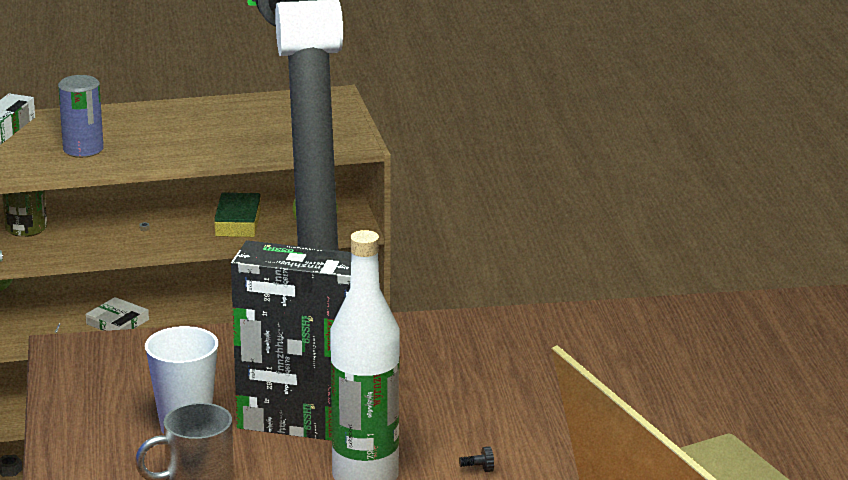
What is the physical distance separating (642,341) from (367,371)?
51.0 cm

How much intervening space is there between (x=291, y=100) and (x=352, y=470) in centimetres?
44.2

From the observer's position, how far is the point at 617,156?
17.385 ft

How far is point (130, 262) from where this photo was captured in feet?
11.188

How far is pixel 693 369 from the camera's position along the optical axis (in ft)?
8.533

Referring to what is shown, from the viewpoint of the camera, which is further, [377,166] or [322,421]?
[377,166]

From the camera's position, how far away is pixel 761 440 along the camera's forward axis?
2.455 meters

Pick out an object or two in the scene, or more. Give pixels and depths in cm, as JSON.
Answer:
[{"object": "cup", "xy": [181, 367], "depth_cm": 238.6}, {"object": "bottle", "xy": [365, 374], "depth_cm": 228.4}]

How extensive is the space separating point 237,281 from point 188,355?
142 millimetres

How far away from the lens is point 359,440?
2.323 meters

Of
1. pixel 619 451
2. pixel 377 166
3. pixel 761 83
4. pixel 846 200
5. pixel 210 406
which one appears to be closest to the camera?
pixel 619 451

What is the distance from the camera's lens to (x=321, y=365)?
240.1 centimetres

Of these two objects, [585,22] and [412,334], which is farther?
[585,22]

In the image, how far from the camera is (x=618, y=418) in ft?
7.127

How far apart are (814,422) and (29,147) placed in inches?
59.45

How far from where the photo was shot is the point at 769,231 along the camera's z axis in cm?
492.6

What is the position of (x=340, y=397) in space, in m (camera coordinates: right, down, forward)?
(-0.092, 0.174, 2.309)

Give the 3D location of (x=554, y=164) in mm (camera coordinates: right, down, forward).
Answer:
(328, -190, 5252)
